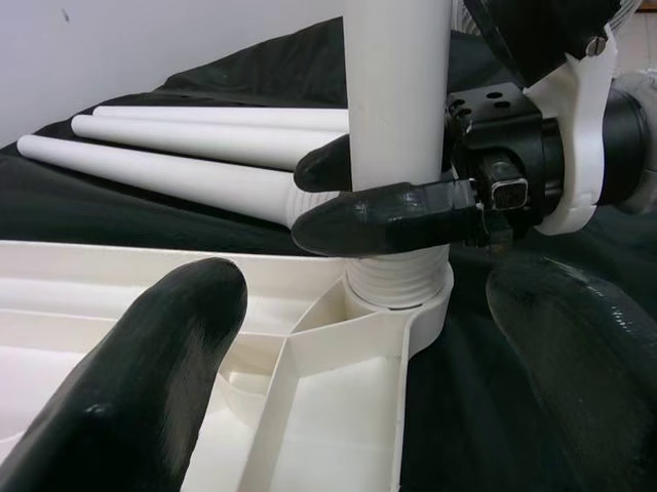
Does the spot at pixel (416, 315) appear deeper in the image than the spot at pixel (243, 189)? True or false?
False.
How far back from the lens is the spot at pixel (542, 177)? [cm]
14.5 cm.
Which is the closer of the two, the spot at pixel (591, 171) or the spot at pixel (397, 301)?
The spot at pixel (591, 171).
Depth ordering question: the spot at pixel (297, 454) in front of the spot at pixel (145, 199) relative to the camera? True or false?
True.
What is the direct line distance between the spot at pixel (542, 177) and the spot at pixel (397, 301)? [cm]
8.3 cm.
dist the spot at pixel (297, 454) to the spot at pixel (243, 189)? [cm]
18.0 cm.
